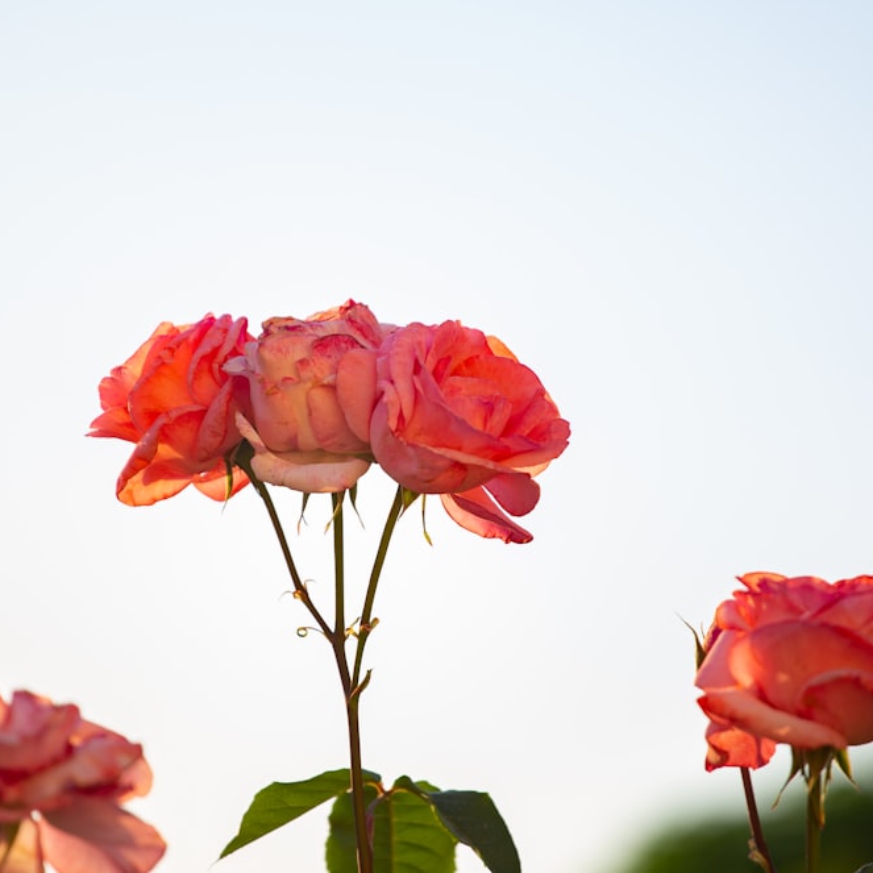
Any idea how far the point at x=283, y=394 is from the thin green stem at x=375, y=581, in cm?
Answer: Roughly 7.0 cm
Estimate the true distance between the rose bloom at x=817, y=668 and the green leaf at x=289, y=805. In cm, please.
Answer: Roughly 21.6 cm
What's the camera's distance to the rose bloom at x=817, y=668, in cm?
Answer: Roughly 69.0 cm
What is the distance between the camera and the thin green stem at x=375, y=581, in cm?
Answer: Roughly 77.3 cm
